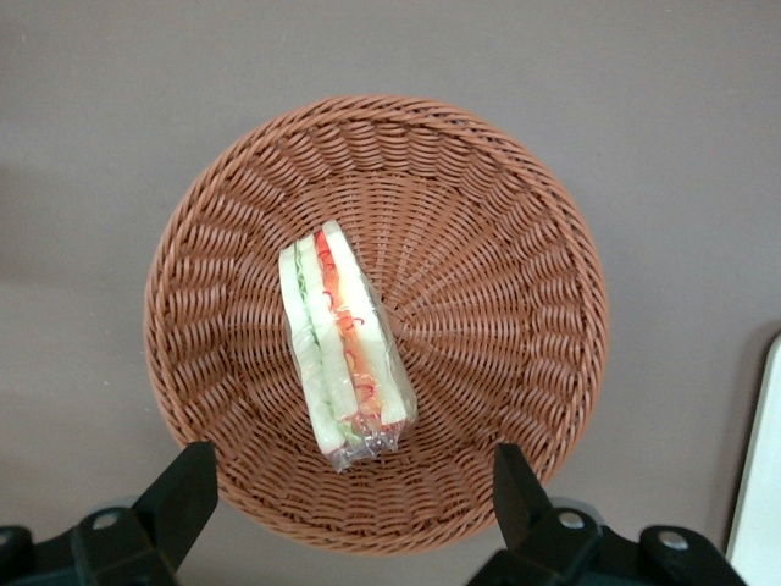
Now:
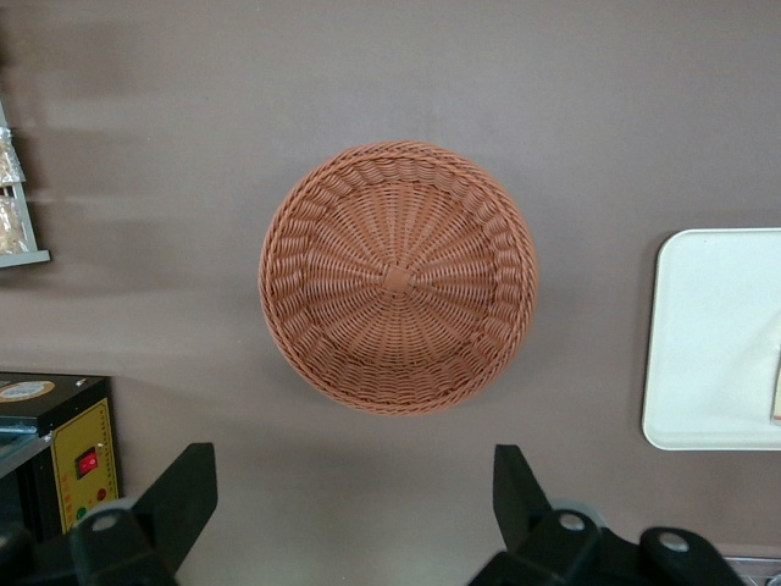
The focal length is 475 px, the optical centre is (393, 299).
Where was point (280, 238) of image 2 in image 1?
[196, 222]
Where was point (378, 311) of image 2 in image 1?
hidden
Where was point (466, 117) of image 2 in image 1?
[520, 101]
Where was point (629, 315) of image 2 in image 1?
[714, 435]
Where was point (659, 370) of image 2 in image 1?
[751, 528]
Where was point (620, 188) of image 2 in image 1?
[726, 244]
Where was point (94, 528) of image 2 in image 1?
on the gripper
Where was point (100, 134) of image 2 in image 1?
out of view
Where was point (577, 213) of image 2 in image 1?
[660, 269]
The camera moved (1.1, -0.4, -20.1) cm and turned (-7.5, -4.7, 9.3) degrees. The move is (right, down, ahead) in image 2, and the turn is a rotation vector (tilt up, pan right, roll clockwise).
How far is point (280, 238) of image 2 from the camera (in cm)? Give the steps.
Same point in image 1: (196, 222)
Lens distortion: small
Corrected for the turn = (196, 222) rotated by (7.5, 4.7, -9.3) degrees = (221, 190)
Parallax in x = 221 - 280 = -59 px
Pixels from centre = 221 - 393 = -172 px
Depth = (focal length * move right - pixels from centre * move ahead) / parallax = (475 * 1.1 - (-172) * (-20.1)) / (-59) = (522.5 - 3457.2) / (-59) = -2934.7 / (-59) = 49.7 cm
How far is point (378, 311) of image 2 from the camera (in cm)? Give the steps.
Same point in image 1: hidden, so can't triangulate
Depth by eye ~ 55.0 cm
